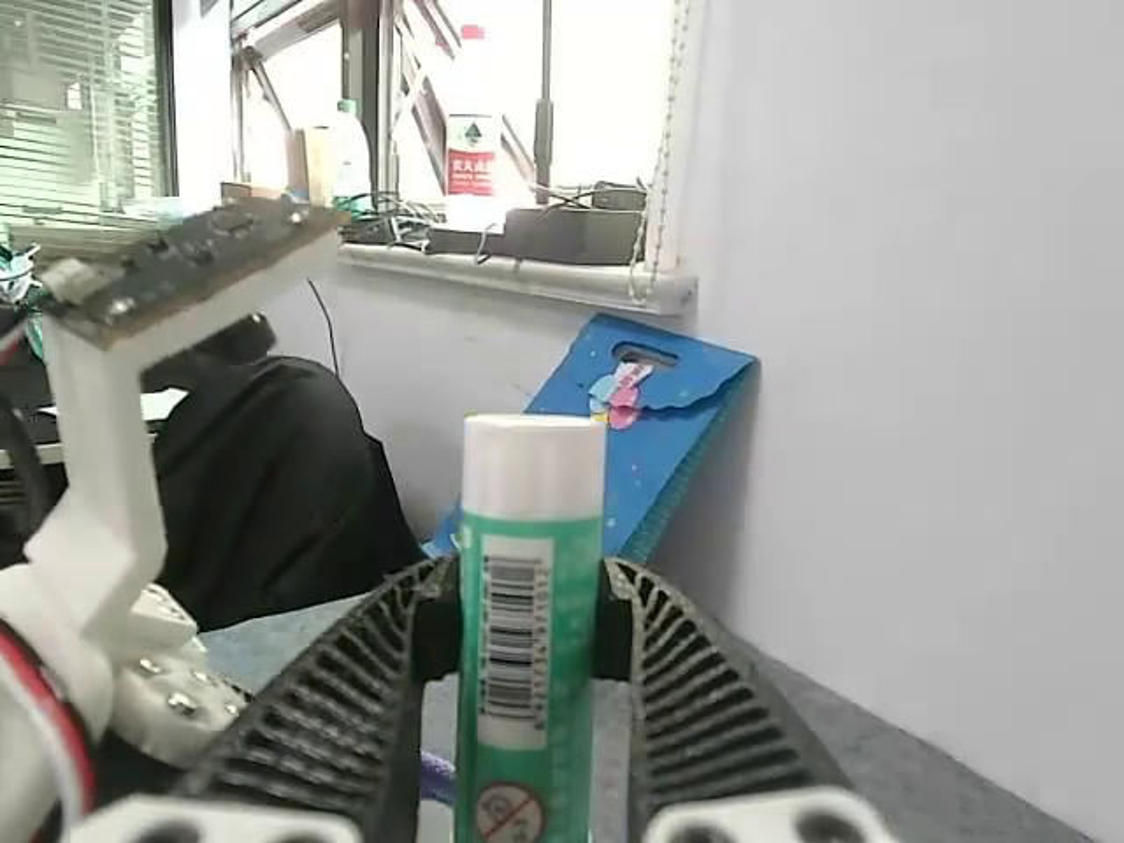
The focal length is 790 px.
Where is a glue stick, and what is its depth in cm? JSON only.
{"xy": [531, 508], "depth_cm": 11.4}
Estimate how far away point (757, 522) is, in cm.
59.5
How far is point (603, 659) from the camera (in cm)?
12.0
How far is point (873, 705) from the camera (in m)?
0.53
